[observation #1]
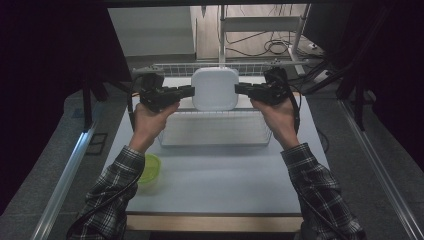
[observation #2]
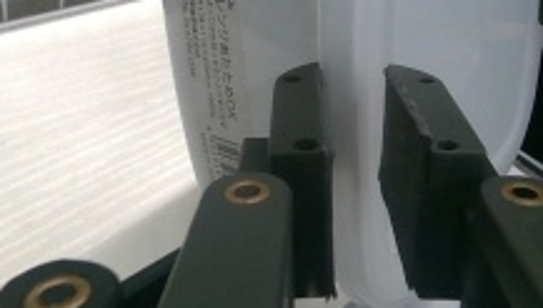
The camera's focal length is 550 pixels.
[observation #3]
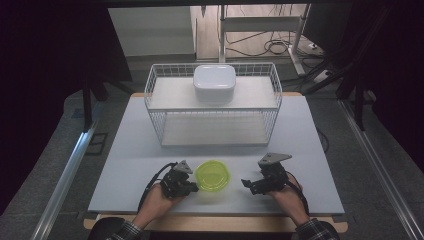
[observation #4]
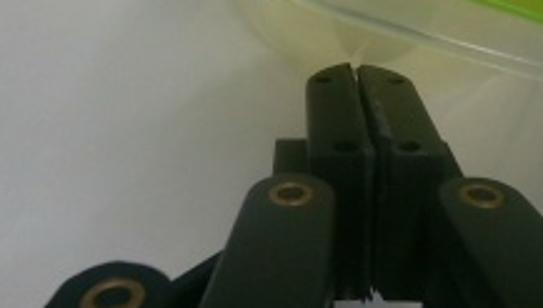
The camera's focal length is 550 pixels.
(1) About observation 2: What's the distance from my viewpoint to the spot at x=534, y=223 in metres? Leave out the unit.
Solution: 0.069
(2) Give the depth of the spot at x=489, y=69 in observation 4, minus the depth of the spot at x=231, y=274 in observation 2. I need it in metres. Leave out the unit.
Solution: 0.065
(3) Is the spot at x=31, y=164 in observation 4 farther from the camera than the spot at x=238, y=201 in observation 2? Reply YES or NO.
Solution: YES
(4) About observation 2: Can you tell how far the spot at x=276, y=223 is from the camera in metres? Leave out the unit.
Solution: 0.071
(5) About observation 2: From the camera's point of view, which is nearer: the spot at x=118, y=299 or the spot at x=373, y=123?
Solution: spot at x=118, y=299
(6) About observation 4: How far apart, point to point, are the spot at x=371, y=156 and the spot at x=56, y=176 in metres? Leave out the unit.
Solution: 0.062
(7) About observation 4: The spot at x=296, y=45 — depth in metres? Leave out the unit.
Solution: 0.112
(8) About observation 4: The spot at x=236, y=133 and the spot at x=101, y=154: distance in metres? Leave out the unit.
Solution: 0.027
